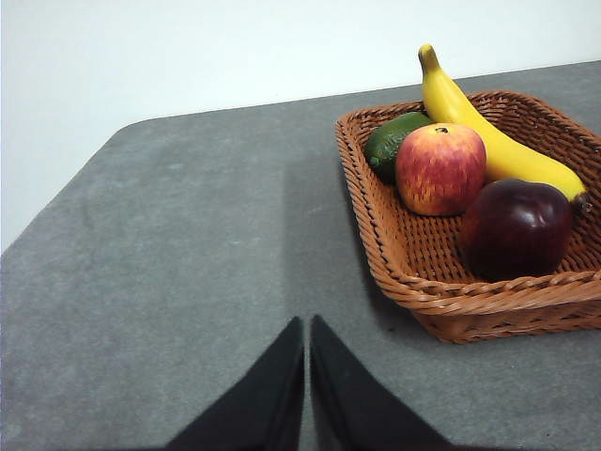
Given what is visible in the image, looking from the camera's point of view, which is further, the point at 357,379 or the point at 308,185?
the point at 308,185

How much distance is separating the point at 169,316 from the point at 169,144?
360 mm

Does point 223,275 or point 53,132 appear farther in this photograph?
point 53,132

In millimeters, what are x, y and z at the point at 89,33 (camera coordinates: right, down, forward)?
(-323, -286, 635)

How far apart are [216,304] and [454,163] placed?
7.91 inches

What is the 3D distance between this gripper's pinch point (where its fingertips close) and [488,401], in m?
0.149

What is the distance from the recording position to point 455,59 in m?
0.693

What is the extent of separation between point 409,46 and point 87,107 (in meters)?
0.524

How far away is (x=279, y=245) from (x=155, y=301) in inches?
4.19

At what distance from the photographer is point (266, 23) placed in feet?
2.108

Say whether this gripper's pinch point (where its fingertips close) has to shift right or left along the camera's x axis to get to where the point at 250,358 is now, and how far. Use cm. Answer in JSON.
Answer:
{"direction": "left", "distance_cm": 3.6}

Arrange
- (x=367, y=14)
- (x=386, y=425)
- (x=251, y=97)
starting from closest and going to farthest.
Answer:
1. (x=386, y=425)
2. (x=367, y=14)
3. (x=251, y=97)

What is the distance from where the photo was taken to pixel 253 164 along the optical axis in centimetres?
50.7

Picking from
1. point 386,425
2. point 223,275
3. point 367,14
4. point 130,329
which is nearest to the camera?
point 386,425

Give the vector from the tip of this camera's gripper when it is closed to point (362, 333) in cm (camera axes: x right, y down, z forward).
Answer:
(3.3, 3.8, 14.7)

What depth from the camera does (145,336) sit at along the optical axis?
0.947 feet

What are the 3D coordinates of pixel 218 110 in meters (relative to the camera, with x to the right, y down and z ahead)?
(-0.148, -0.192, 0.709)

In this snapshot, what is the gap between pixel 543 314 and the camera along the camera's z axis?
229 mm

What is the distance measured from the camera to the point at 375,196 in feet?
0.996

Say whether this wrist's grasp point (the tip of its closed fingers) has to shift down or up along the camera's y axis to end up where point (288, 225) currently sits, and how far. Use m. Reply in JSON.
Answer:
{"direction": "up", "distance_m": 0.031}

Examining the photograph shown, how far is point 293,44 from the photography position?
26.05 inches

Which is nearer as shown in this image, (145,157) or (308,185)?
(308,185)

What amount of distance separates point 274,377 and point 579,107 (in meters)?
0.601

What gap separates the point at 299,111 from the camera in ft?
2.169

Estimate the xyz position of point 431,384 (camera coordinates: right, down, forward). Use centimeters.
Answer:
(6.8, 8.7, 23.4)

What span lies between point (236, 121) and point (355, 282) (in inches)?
16.59

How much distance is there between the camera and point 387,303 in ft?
0.946
